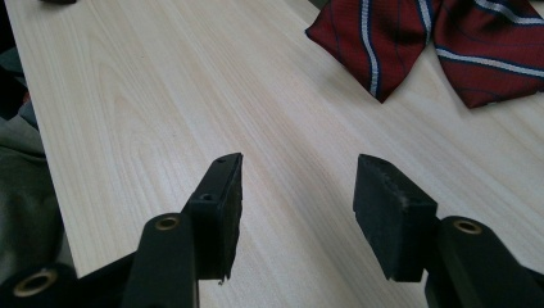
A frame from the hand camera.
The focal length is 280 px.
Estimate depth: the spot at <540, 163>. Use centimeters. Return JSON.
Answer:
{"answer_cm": 14}
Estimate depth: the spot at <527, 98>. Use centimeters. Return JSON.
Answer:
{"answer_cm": 15}
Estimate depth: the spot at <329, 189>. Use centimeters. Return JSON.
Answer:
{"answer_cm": 15}
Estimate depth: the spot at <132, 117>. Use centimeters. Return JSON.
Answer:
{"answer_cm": 20}
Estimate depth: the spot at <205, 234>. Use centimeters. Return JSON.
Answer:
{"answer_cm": 7}
